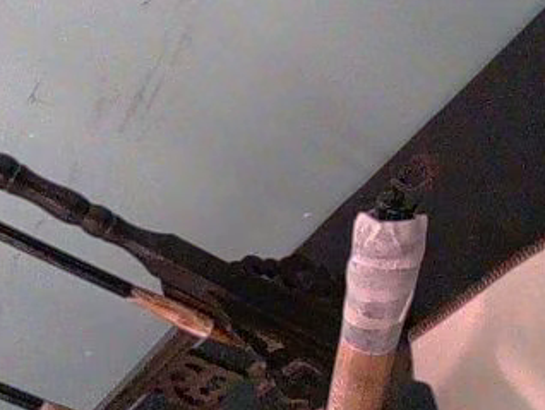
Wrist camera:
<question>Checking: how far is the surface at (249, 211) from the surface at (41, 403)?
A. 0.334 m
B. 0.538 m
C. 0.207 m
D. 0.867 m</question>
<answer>C. 0.207 m</answer>
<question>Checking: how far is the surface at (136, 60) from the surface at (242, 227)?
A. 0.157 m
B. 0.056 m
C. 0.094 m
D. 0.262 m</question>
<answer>A. 0.157 m</answer>
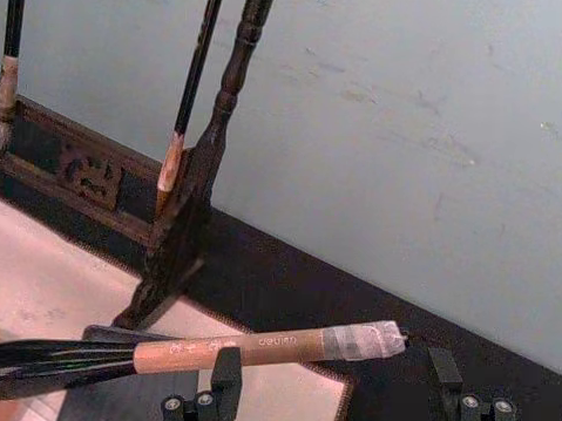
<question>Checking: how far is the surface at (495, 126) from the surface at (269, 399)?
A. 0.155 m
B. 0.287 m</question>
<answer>B. 0.287 m</answer>
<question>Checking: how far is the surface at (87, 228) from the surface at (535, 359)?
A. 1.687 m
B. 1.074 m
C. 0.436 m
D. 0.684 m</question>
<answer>C. 0.436 m</answer>
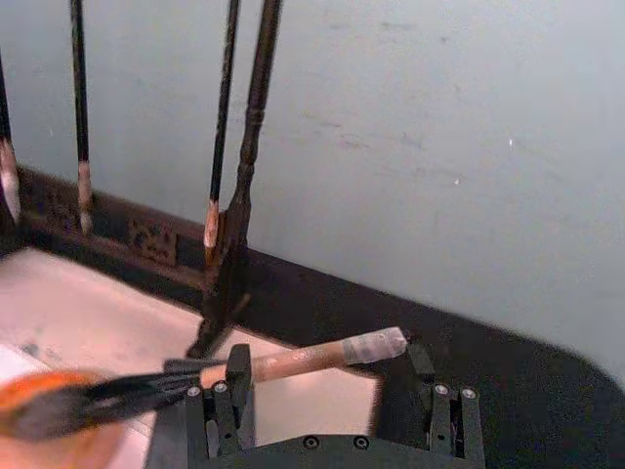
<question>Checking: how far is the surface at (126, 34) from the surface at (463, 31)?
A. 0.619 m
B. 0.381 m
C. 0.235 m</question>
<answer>B. 0.381 m</answer>
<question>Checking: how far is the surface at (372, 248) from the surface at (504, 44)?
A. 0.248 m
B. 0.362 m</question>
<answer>A. 0.248 m</answer>
